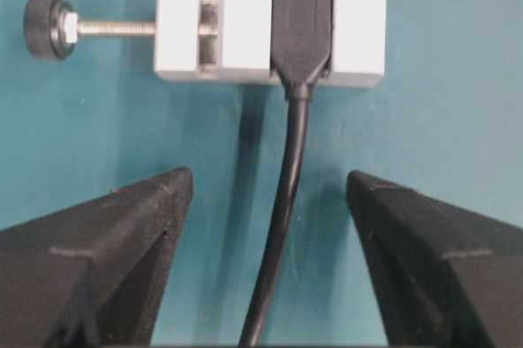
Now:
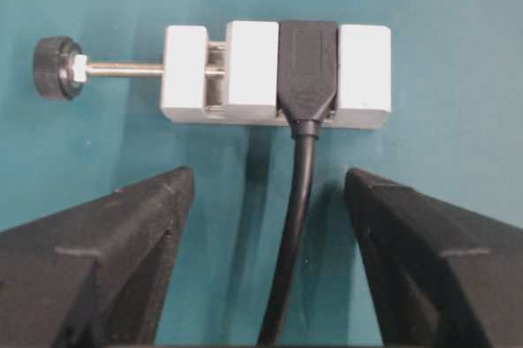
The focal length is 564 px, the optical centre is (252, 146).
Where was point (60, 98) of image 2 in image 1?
[52, 58]
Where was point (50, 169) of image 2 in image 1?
[46, 128]
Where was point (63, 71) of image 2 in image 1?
[54, 31]
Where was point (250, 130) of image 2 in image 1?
[244, 88]
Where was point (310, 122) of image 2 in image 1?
[304, 86]
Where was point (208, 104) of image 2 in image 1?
[201, 63]
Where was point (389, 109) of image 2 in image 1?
[382, 72]
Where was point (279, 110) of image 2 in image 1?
[273, 71]
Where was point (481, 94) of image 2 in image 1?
[476, 50]
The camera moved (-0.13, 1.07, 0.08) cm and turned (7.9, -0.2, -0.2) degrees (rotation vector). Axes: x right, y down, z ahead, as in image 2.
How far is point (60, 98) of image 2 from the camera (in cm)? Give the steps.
Same point in image 1: (52, 58)
Lens distortion: small
With the camera's turn undone = (52, 58) rotated by (-7.9, 0.2, 0.2) degrees = (57, 136)
Shift in y = 136 - 98 = 38 px
Pixels from centre = 136 - 146 = -10 px
Depth = (focal length * move down - pixels from centre * move ahead) / shift = (564 * 1.07 - (-10) * 0.08) / 38 = (603.48 - (-0.8)) / 38 = 604.28 / 38 = 15.9 cm
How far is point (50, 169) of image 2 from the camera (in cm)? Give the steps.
Same point in image 1: (46, 128)
Lens distortion: small
With the camera's turn undone = (46, 128) rotated by (-7.9, 0.2, 0.2) degrees = (47, 205)
Shift in y = 205 - 169 = 36 px
Pixels from centre = 205 - 146 = 59 px
Depth = (focal length * move down - pixels from centre * move ahead) / shift = (564 * 1.07 - 59 * 0.08) / 36 = (603.48 - 4.72) / 36 = 598.76 / 36 = 16.6 cm
